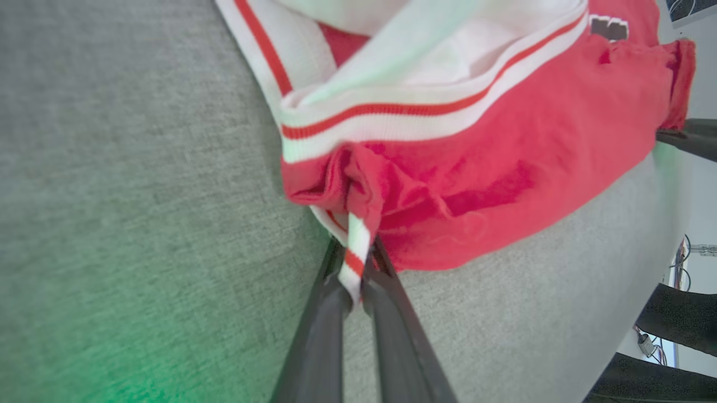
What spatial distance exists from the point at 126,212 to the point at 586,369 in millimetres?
263

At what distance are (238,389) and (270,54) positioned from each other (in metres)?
0.109

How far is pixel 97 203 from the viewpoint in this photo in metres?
0.074

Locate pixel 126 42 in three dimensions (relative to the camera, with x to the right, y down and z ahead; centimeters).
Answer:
(-6.7, -4.3, 7.8)

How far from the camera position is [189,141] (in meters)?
0.083

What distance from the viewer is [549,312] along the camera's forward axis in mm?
149

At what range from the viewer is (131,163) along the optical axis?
0.255 ft

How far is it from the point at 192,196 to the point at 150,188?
11 mm

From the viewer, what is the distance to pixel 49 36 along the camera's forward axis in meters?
0.071

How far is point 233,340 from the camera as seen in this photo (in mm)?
86

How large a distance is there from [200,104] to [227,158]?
0.018 metres

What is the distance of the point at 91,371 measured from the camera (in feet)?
0.237

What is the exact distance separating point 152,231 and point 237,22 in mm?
69

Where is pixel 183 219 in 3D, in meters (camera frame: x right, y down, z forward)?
(-0.052, 0.009, 0.082)

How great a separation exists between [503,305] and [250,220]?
4.91 inches

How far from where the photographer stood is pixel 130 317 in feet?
0.250

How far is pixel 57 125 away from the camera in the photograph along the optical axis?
72 millimetres

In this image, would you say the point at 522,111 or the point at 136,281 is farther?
the point at 522,111

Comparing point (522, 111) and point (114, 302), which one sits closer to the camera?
point (114, 302)

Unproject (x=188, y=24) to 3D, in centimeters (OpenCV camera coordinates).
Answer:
(-5.2, -5.1, 8.4)
